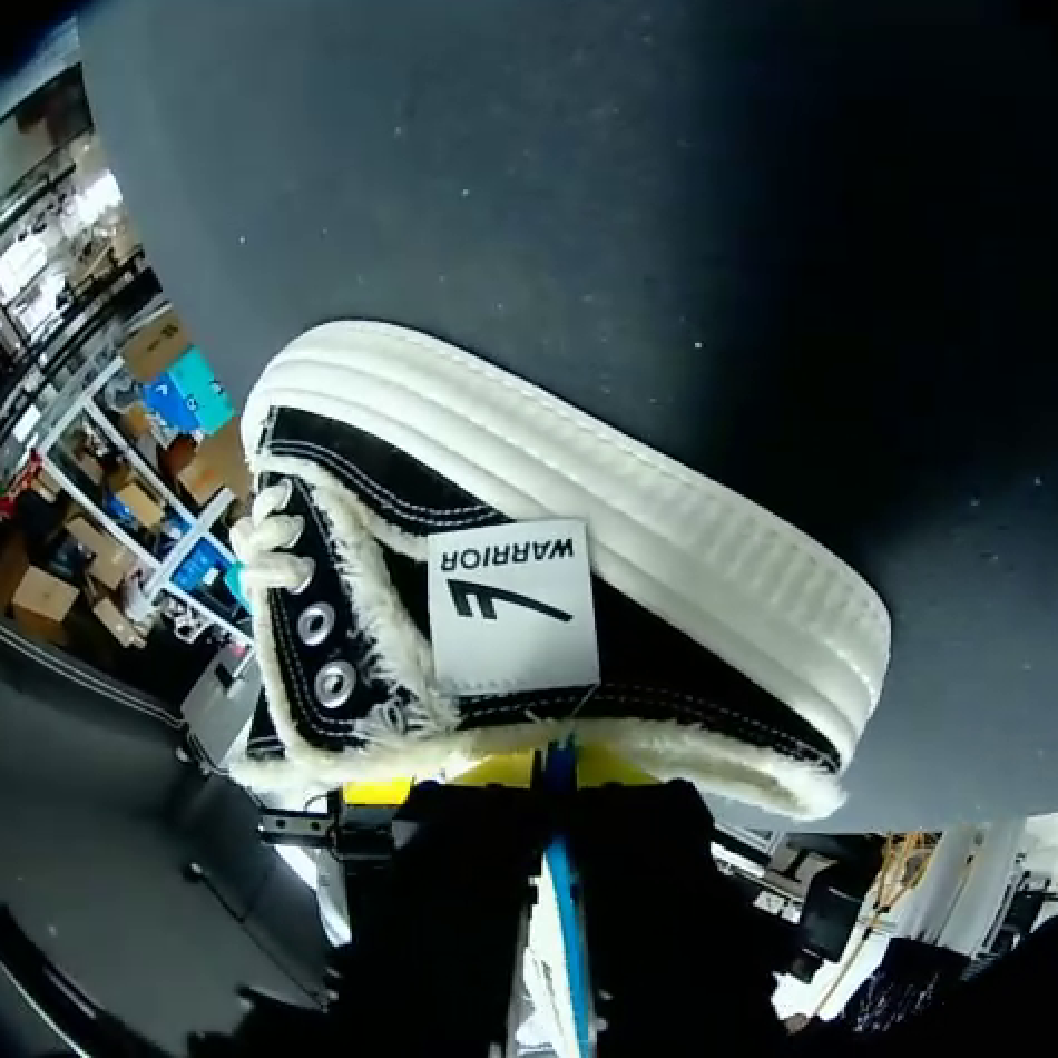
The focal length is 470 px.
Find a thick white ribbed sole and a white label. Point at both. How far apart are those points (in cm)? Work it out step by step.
Thick white ribbed sole: at (687, 546), depth ≈ 9.8 cm
White label: at (508, 589), depth ≈ 9.8 cm
Difference in the image plane ≈ 3.9 cm
Depth difference = 9.8 - 9.8 = 0.0 cm
Total distance = √(difference in the image plane² + depth difference²) = √(3.9² + 0.0²) = 3.9 cm
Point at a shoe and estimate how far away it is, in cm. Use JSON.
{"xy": [742, 640], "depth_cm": 9.0}
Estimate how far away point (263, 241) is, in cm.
12.5
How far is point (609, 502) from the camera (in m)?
0.104
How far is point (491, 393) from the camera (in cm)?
11.7
